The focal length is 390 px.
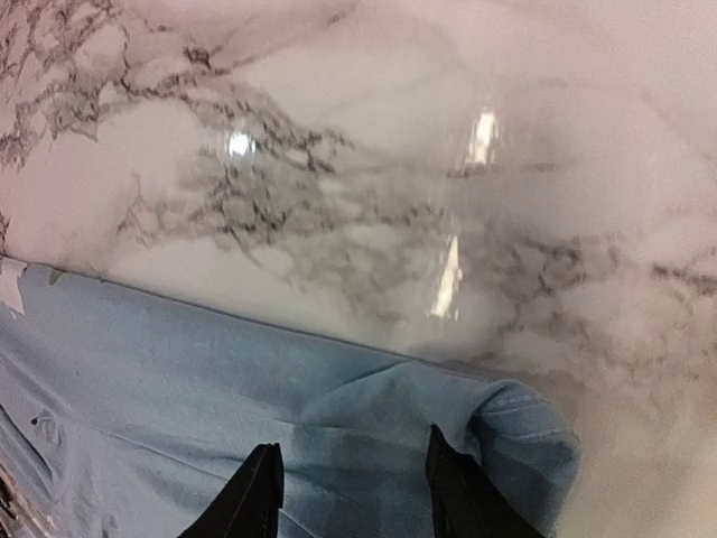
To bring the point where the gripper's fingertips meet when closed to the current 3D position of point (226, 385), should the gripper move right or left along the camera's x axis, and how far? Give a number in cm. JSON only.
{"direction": "left", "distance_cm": 4.0}

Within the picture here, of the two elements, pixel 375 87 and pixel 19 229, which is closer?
pixel 375 87

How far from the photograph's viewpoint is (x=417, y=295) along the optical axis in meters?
0.093

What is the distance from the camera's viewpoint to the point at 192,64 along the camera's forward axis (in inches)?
4.25

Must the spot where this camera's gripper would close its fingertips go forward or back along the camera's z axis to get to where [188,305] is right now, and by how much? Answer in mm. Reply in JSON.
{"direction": "forward", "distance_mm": 26}

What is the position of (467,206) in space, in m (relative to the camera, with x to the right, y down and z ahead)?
(0.027, -0.014, 0.086)

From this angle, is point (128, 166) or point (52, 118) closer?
point (128, 166)

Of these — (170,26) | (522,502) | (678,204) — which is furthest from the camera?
(170,26)

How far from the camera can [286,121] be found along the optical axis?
9.9 cm

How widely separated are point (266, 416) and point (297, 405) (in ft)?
0.044

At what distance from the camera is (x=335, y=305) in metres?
0.101

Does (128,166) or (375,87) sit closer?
(375,87)

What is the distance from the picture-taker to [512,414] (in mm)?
85

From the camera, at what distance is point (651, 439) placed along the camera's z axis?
74mm

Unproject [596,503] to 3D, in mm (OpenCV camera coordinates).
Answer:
(72, 69, 81)

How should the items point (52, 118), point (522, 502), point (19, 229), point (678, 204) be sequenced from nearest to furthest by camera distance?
point (678, 204)
point (522, 502)
point (52, 118)
point (19, 229)

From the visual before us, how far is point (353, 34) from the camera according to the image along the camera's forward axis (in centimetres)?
8.9

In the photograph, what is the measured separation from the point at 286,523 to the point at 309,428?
48 mm

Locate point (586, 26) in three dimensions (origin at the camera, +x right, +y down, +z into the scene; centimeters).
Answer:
(5.7, -5.7, 6.8)

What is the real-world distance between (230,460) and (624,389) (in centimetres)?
12.7

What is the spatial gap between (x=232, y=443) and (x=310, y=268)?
7.0 centimetres

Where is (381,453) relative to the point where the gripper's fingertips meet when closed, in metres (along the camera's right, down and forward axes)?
(0.008, 0.001, 0.006)

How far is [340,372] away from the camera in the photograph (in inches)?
3.98

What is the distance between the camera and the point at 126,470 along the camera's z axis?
15.8 cm

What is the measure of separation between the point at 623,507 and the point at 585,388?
0.046 meters

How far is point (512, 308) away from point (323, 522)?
3.67 inches

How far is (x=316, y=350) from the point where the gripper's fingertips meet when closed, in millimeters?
32
